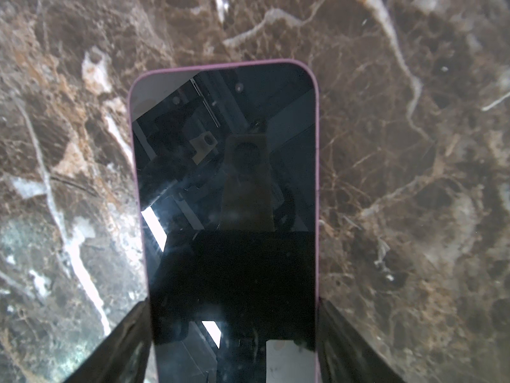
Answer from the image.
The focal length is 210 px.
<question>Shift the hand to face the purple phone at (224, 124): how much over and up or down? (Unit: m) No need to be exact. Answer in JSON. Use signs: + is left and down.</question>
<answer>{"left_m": 0.00, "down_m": -0.07}</answer>
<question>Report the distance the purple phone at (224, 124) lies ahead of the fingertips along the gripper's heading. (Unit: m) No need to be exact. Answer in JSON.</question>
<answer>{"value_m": 0.03}</answer>
